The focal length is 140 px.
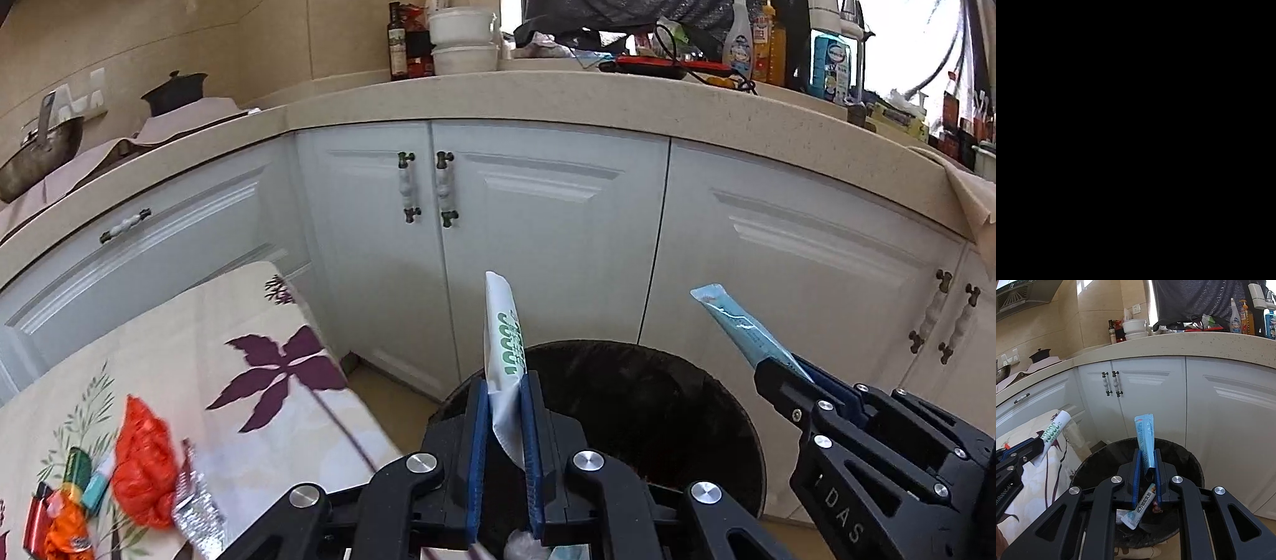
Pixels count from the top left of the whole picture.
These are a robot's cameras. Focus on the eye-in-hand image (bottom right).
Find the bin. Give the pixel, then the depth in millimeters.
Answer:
(1182, 453), 282 millimeters

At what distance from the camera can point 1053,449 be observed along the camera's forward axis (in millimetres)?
254

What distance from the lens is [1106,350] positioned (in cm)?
49.9

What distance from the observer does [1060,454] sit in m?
0.27

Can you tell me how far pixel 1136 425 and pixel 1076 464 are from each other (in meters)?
0.30

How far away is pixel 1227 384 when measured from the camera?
0.906 ft

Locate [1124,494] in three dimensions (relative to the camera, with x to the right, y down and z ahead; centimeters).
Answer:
(-0.7, 4.2, 6.9)

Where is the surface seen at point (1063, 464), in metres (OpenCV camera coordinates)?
(-0.161, 0.097, 0.261)

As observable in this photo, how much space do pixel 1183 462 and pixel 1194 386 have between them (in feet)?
0.69

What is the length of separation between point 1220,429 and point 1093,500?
39.3 centimetres

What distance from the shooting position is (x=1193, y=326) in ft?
2.19

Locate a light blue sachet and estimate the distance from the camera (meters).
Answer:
(1145, 436), 0.134 meters

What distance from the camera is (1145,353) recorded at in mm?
378

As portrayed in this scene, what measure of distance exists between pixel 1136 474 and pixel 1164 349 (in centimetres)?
33.8

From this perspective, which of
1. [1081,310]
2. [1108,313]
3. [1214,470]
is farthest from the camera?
[1108,313]

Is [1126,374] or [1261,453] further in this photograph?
[1126,374]

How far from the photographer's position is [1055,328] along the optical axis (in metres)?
0.97

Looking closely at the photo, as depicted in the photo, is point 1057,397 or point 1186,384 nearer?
point 1186,384

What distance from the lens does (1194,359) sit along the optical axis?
308 mm
